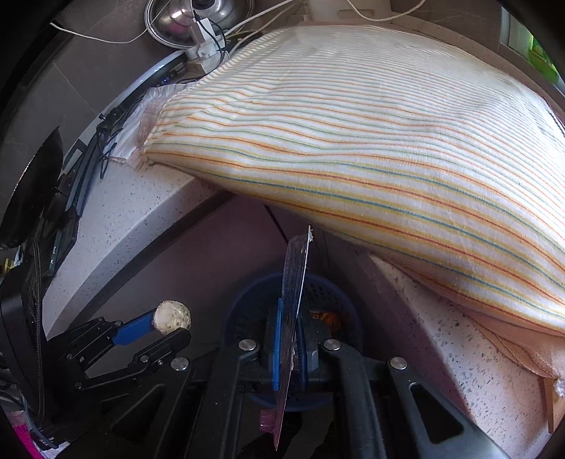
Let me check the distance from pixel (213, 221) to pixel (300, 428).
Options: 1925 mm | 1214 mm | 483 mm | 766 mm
766 mm
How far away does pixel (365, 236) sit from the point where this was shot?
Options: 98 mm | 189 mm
98 mm
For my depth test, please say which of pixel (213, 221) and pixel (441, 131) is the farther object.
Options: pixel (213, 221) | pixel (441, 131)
pixel (213, 221)
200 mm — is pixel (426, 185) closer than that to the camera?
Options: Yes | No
Yes
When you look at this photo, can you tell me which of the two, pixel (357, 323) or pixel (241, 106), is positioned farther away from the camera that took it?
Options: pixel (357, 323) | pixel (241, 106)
pixel (357, 323)
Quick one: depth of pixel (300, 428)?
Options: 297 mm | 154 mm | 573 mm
573 mm
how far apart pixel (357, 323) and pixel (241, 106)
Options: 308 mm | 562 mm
308 mm
